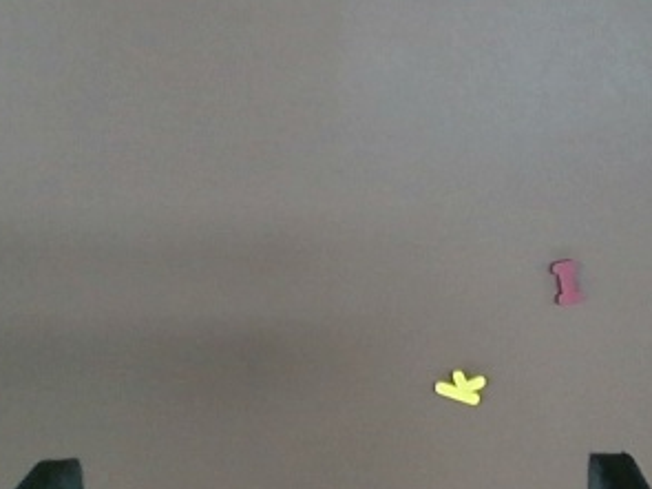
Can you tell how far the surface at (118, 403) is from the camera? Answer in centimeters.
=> Roughly 67.4 cm.
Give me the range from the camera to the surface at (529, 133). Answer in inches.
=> Roughly 24.2 in.
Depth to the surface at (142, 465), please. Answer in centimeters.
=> Roughly 68.0 cm.
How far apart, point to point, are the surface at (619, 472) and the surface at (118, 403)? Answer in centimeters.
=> Roughly 58.0 cm.
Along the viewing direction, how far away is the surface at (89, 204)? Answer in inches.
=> Roughly 25.8 in.
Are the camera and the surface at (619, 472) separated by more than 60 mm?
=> Yes.
